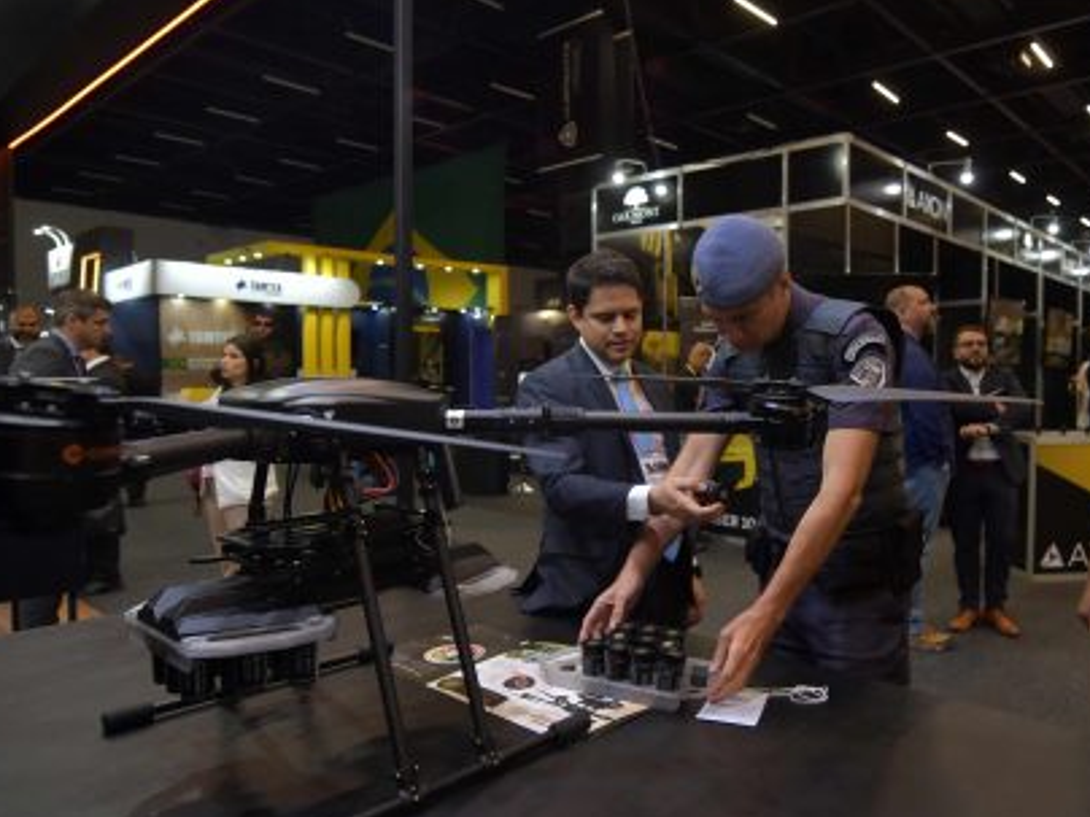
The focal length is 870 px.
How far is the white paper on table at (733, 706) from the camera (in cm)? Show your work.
Endpoints: (700, 706), (764, 713)
Real size ≈ 8.7 cm
Apparent size = √((764 - 700)² + (713 - 706)²) = 64 px
Depth = focal length · real size / apparent size = 870 · 8.7 / 64 = 118.3 cm
